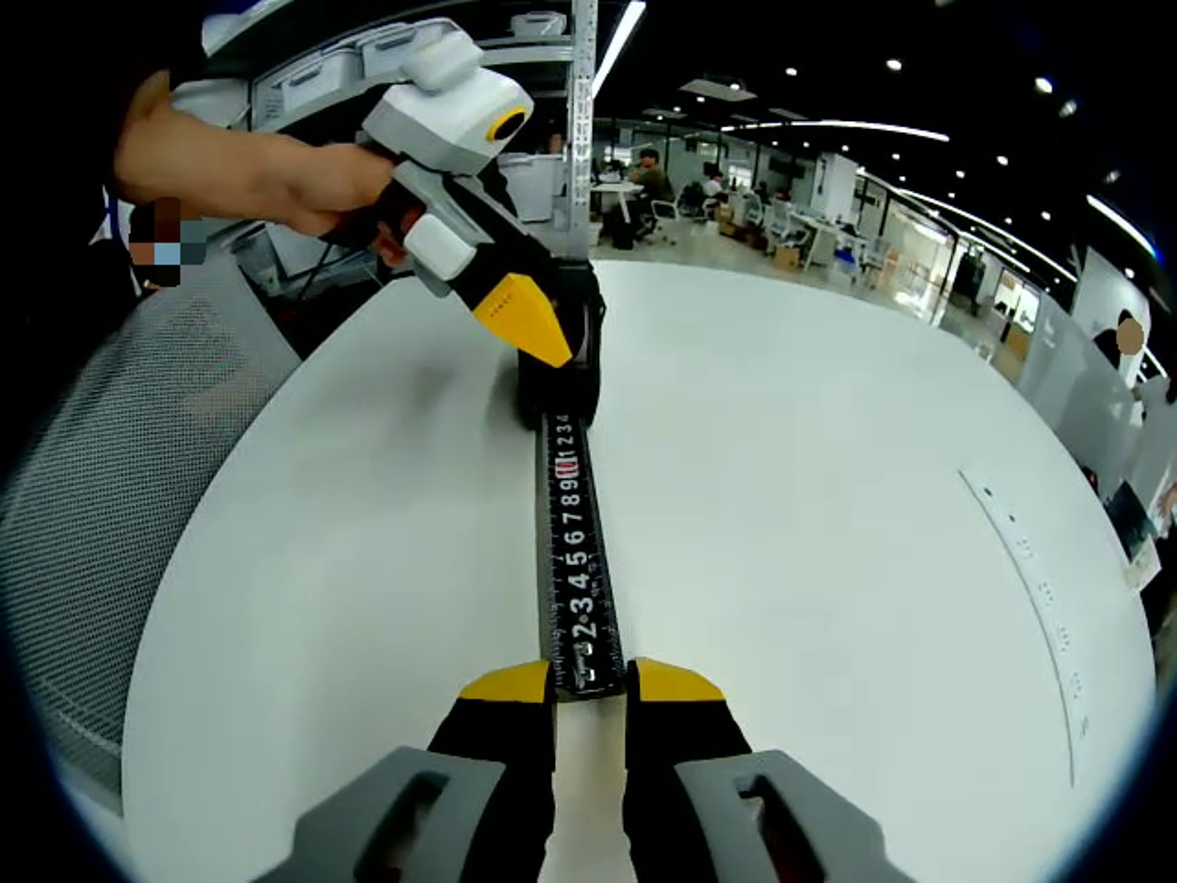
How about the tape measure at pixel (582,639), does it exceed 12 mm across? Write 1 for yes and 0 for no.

1

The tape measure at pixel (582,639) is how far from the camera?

4.5 in

